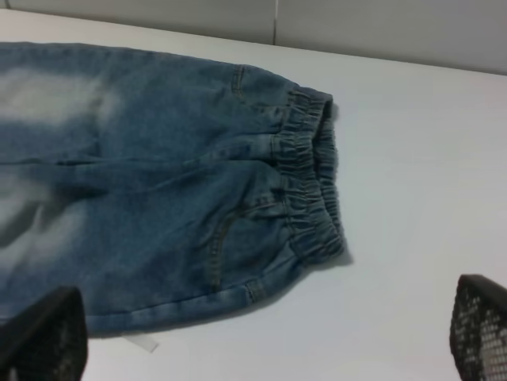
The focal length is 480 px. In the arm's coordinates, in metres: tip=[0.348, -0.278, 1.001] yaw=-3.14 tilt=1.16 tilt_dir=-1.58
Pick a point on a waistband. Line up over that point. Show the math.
Waistband: pixel (313, 191)
Going straight down, the gripper lands: below the image
Offset right in the image ≈ 0.071 m
Offset up in the image ≈ 0.266 m
Image right, in the arm's axes = (cos(yaw), sin(yaw)) = (cos(-3.14), sin(-3.14)) = (-1.000, -0.002)
Image up, in the arm's axes = (-sin(yaw), cos(yaw)) = (0.002, -1.000)
Move = offset right * image right + offset up * image up = 0.071 * (-1.000, -0.002) + 0.266 * (0.002, -1.000) = (-0.070, -0.266) m
New position = tip + move = (0.348, -0.278) + (-0.070, -0.266) = (0.278, -0.544) m
Length of the move = sqrt((-0.070)^2 + (-0.266)^2) = 0.275 m
Lined up before moving (within 0.02 m)? 0.275 >= 0.02, so no
